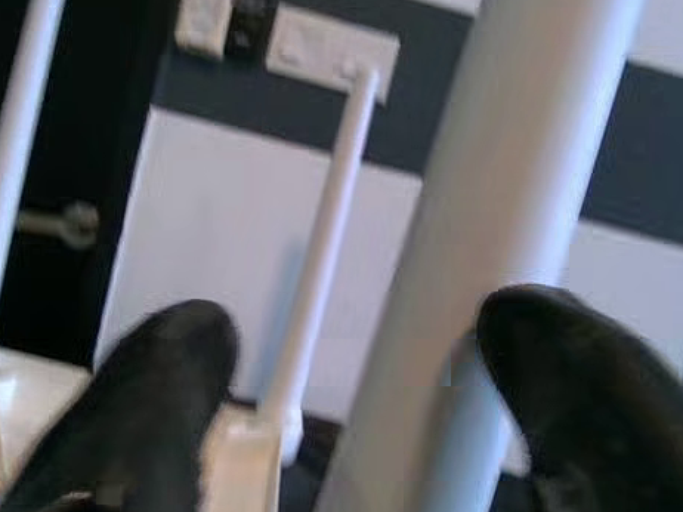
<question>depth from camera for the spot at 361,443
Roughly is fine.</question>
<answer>11 centimeters.</answer>
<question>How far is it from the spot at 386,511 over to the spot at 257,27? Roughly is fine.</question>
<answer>70 centimeters.</answer>
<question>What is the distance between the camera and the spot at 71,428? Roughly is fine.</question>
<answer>7 centimeters.</answer>
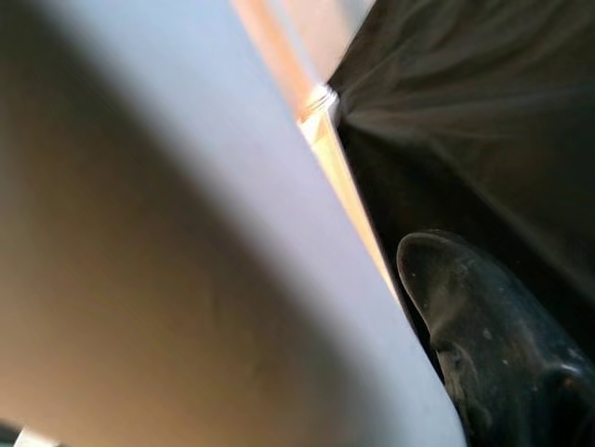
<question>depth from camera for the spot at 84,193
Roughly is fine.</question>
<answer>6 centimeters.</answer>
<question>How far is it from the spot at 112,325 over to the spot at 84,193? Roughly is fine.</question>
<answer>3 centimeters.</answer>
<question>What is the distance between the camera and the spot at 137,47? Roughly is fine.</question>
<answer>5 centimeters.</answer>
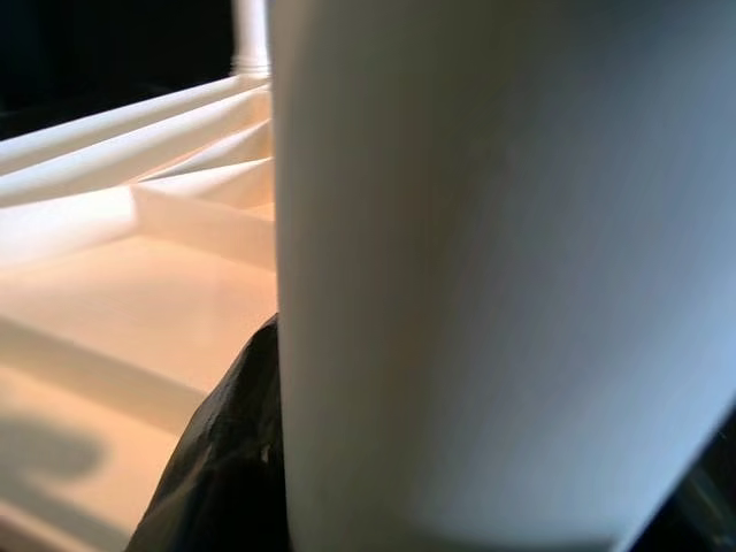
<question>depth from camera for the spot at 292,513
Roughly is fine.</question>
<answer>6 centimeters.</answer>
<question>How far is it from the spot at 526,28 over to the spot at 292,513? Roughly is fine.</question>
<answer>6 centimeters.</answer>
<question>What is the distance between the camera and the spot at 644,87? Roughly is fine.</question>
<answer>4 centimeters.</answer>
